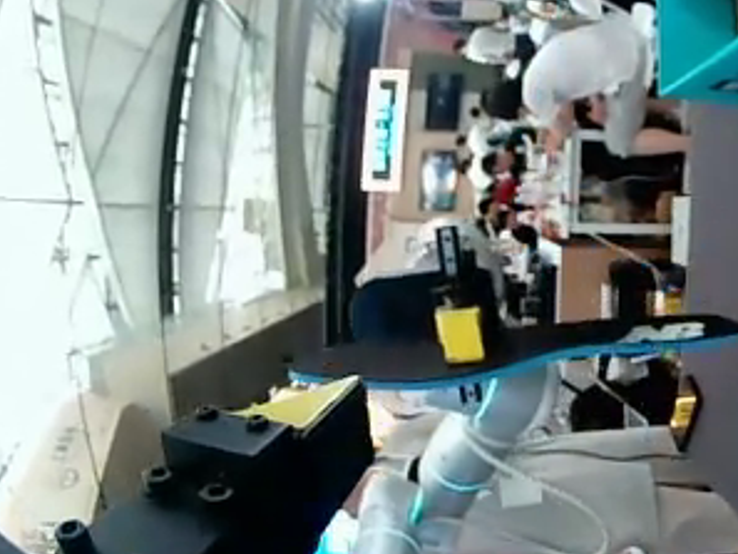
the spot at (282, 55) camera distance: 6.31 metres
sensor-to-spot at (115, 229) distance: 5.24 metres
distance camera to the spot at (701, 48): 0.59 metres
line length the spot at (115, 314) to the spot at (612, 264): 4.90 metres
